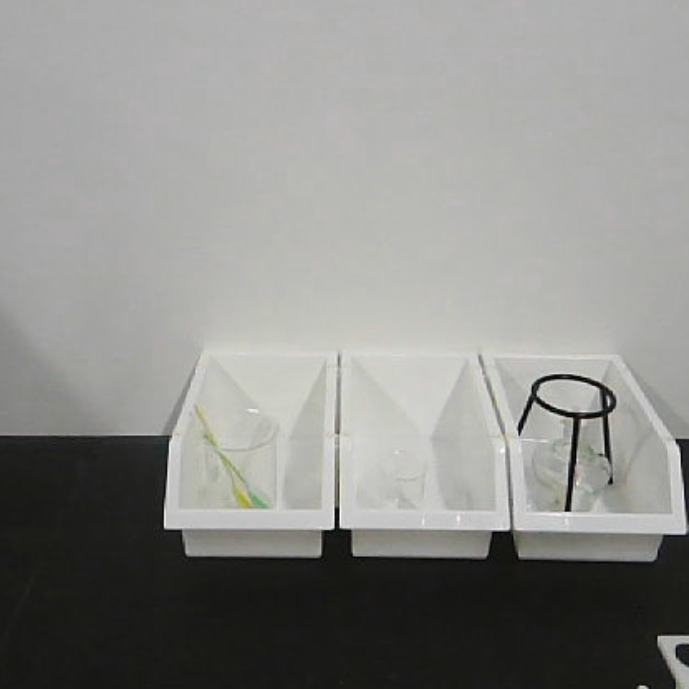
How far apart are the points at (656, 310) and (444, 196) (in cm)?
27.5
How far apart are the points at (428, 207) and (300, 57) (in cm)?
19.8
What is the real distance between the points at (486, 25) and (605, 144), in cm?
17.2
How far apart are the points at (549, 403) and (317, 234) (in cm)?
32.4
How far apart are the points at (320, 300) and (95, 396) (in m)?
0.287
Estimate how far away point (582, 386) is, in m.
0.918
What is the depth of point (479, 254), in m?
0.872
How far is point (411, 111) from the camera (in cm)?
81.2
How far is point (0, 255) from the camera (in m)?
0.885
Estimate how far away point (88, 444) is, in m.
0.960
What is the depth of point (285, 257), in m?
0.877
